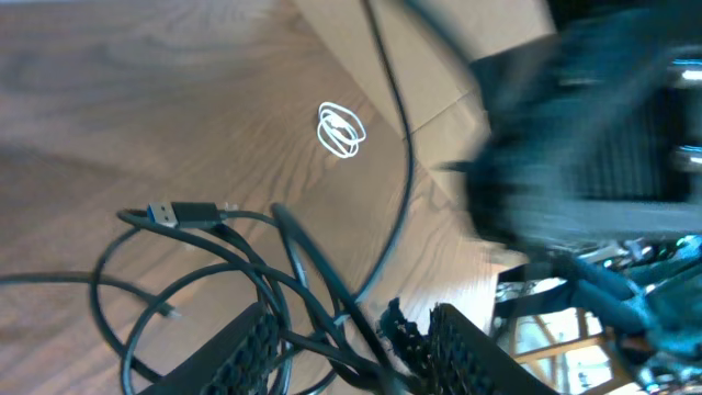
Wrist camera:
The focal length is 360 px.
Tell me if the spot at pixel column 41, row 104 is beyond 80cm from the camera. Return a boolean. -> false
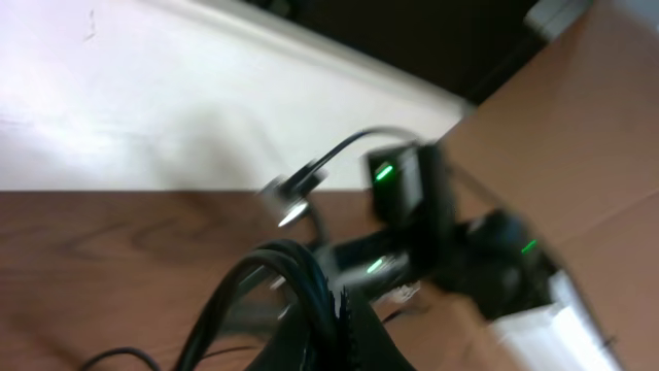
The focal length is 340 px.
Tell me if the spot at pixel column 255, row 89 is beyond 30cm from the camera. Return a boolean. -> true
